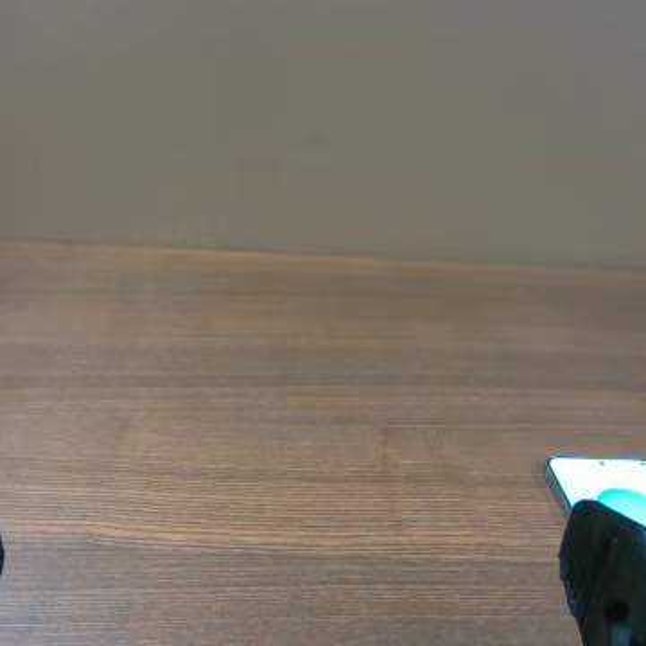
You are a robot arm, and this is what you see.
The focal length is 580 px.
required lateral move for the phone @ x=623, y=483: Right.
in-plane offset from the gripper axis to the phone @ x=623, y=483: 199 mm to the right and 162 mm down.
